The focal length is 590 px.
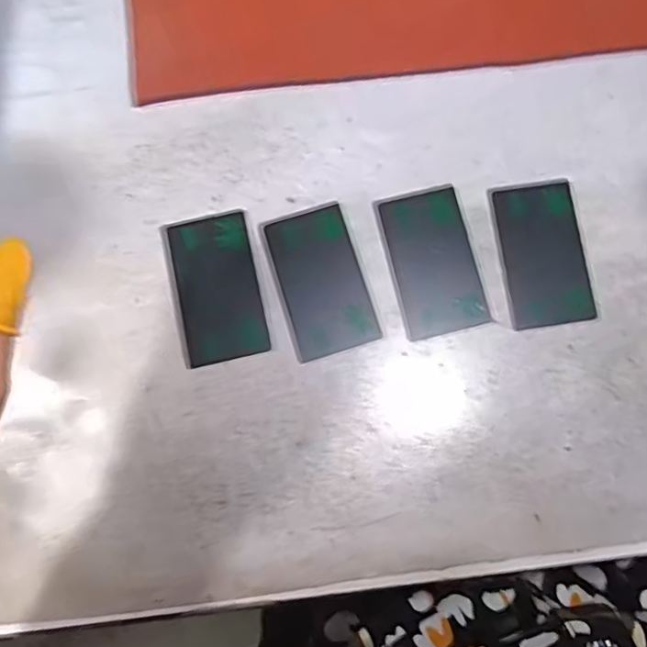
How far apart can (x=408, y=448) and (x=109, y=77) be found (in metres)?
0.29

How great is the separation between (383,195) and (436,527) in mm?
191

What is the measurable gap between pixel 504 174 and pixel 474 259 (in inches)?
2.18

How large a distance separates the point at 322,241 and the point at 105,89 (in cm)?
16.4

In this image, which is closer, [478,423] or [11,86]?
[478,423]

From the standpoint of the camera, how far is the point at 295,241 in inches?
13.81

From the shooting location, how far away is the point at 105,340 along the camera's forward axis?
1.141 feet

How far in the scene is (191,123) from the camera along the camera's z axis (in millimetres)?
375

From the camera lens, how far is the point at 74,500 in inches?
13.01

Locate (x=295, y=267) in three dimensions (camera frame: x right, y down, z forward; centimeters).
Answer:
(-1.4, -3.1, 34.8)

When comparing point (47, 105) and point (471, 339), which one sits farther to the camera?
point (47, 105)

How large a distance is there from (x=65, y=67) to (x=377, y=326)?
0.25m

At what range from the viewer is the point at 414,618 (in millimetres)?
371

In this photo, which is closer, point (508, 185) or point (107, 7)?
point (508, 185)

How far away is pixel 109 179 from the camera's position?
370mm

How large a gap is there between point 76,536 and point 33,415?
0.07 meters

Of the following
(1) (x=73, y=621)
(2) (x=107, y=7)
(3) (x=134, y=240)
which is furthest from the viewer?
(2) (x=107, y=7)

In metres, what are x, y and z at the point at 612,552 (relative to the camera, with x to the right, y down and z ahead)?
(0.152, 0.121, 0.290)

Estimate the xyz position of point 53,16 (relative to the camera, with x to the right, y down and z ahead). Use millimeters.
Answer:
(-164, -189, 401)

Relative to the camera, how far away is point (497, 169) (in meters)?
0.35

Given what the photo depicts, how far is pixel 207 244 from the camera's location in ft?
1.17

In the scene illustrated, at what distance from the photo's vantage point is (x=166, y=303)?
1.149 ft

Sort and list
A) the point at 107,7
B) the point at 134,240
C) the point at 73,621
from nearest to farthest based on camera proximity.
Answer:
the point at 73,621 → the point at 134,240 → the point at 107,7
